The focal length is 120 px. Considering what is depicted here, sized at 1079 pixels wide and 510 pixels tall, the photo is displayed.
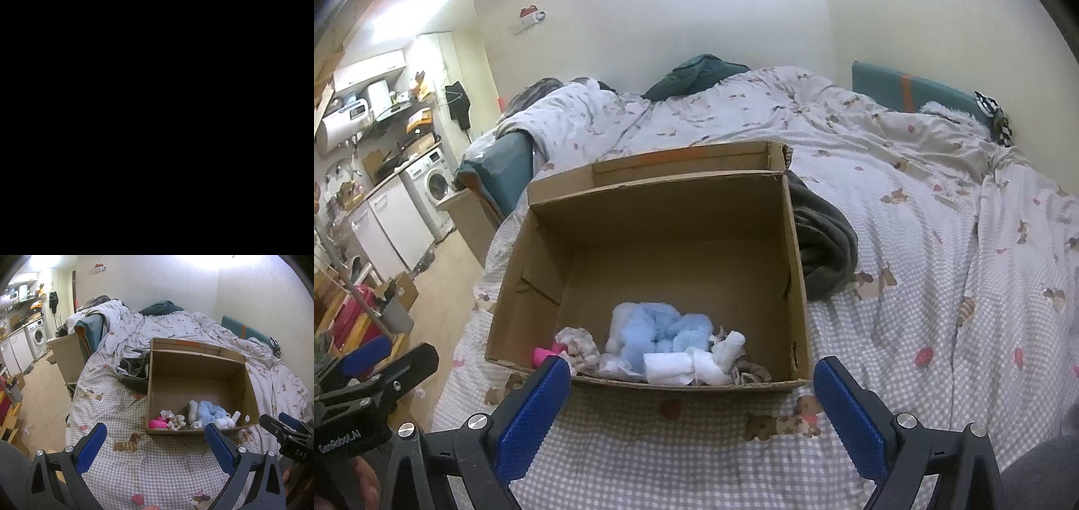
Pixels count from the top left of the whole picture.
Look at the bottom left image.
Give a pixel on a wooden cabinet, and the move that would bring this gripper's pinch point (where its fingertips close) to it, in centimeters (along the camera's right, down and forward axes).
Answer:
[69, 357], offset (-63.5, -26.3, 56.7)

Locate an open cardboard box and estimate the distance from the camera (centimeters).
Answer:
(196,366), 32.5 centimeters

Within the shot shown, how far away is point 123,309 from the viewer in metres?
1.122

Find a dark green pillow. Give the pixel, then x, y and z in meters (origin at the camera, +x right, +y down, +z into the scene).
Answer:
(161,308), at (0.066, -0.980, 1.243)

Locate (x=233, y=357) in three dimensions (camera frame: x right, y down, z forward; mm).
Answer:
(277, -112, 355)

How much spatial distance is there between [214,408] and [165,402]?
0.444 ft

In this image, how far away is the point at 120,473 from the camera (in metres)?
0.190

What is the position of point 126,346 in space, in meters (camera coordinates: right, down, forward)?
(-0.157, -0.227, 0.608)

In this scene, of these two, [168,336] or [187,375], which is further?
[168,336]

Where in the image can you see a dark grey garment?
[135,373]

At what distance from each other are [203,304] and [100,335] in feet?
5.325

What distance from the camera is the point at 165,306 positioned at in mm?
1253

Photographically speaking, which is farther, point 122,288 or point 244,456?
point 122,288

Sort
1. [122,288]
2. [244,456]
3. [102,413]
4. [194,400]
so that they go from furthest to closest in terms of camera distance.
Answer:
[122,288], [194,400], [102,413], [244,456]

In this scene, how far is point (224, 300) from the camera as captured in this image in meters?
1.198

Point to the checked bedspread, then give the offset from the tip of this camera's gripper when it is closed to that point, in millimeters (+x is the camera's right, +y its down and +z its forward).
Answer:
[157,461], offset (3, 122, 96)

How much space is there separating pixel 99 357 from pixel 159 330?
645 millimetres

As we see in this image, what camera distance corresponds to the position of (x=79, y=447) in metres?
0.067

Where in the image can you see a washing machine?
(38,336)

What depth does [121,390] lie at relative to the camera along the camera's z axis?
0.378 meters

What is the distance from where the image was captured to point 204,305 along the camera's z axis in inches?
55.49

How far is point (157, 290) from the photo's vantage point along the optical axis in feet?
4.055

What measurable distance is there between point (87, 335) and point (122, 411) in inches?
15.36
